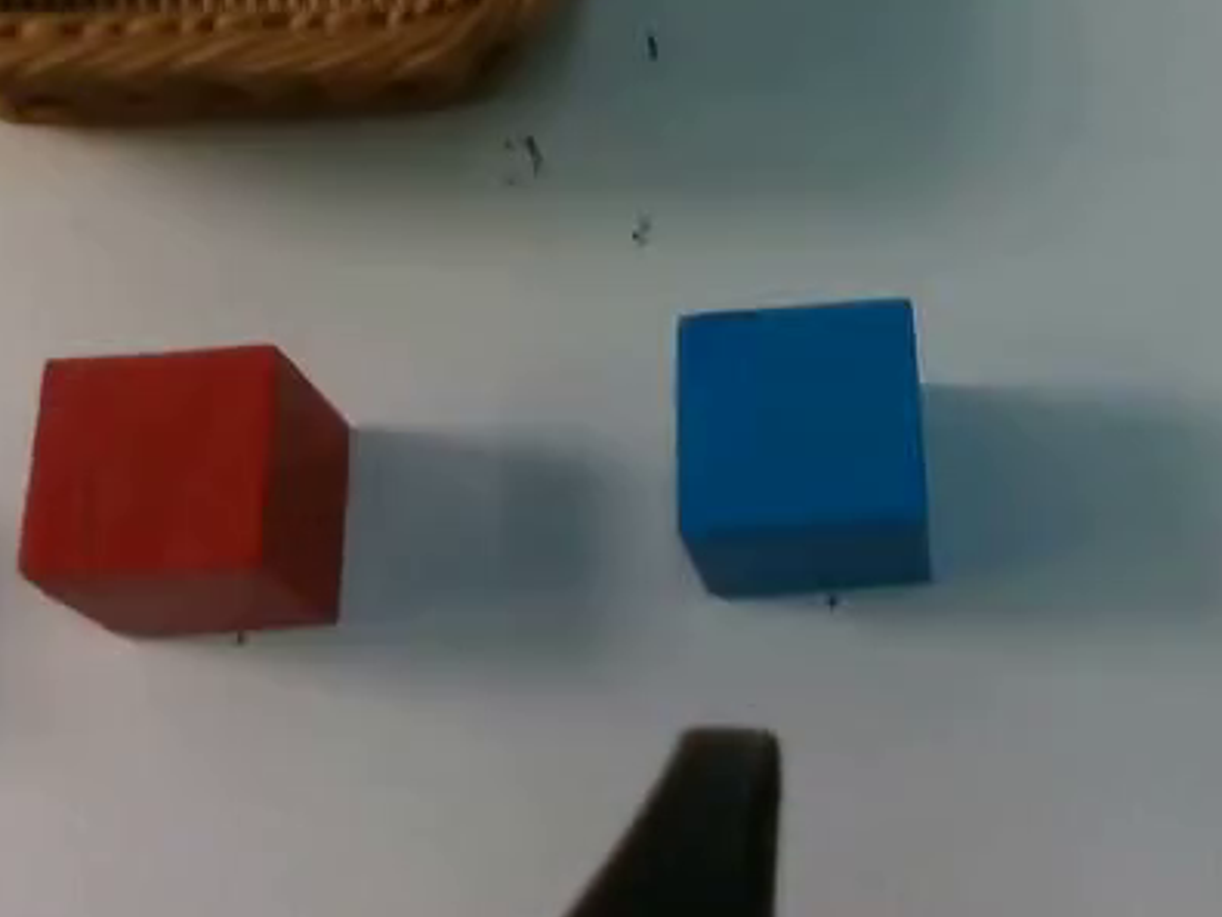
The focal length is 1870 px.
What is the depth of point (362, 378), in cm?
45.0
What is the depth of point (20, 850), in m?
0.411
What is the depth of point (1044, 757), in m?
0.404
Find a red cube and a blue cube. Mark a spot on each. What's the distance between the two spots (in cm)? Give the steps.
Red cube: at (186, 501), depth ≈ 38.5 cm
Blue cube: at (797, 399), depth ≈ 38.6 cm
Difference across the image ≈ 12.6 cm
Depth difference = 38.6 − 38.5 = 0.1 cm
Distance = √(difference across the image² + depth difference²) = √(12.6² + 0.1²) = 12.6 cm
